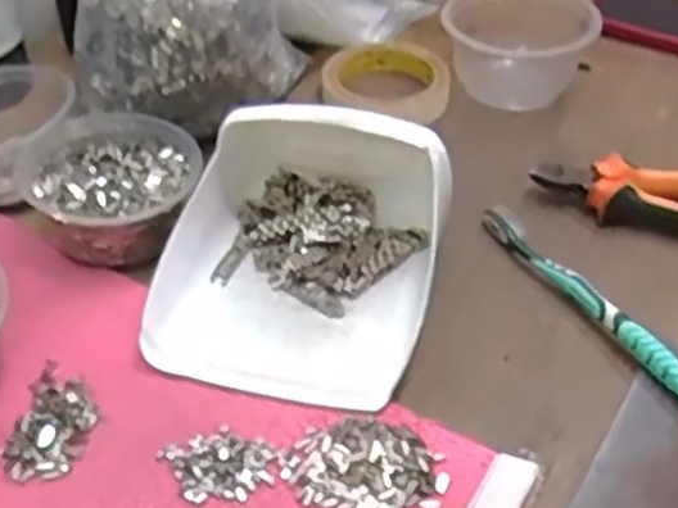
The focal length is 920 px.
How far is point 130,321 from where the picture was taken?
1.757ft

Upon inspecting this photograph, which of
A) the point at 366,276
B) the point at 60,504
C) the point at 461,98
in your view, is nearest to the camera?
the point at 60,504

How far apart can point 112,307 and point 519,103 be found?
1.184ft

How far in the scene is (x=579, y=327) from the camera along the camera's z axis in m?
0.55

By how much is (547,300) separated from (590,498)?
0.15 metres

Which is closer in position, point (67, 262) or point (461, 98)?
point (67, 262)

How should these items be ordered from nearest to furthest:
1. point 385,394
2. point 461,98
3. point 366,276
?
1. point 385,394
2. point 366,276
3. point 461,98

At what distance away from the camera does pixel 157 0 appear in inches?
22.61

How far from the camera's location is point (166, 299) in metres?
0.52

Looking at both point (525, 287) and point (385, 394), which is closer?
point (385, 394)

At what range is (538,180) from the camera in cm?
62.6

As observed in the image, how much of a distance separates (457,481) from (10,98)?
1.516 ft

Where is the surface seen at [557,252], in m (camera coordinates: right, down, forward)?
(0.138, -0.001, 0.585)

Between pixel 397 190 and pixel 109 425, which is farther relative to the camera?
pixel 397 190

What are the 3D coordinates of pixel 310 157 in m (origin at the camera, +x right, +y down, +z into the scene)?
(-0.019, -0.063, 0.598)

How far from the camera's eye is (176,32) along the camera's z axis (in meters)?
0.58

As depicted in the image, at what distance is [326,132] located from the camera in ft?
1.83

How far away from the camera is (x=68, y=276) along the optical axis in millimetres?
564

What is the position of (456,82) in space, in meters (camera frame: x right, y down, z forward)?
(0.091, -0.133, 0.719)

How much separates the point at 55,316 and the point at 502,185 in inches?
12.73

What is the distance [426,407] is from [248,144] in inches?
8.60

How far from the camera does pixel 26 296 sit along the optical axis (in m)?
0.55

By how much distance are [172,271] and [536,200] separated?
248 mm
